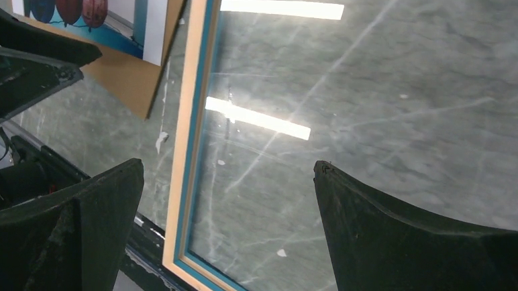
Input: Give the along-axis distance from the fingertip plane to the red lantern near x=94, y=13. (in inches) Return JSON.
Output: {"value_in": 9.2}
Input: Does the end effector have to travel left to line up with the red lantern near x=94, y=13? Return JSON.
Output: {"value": true}
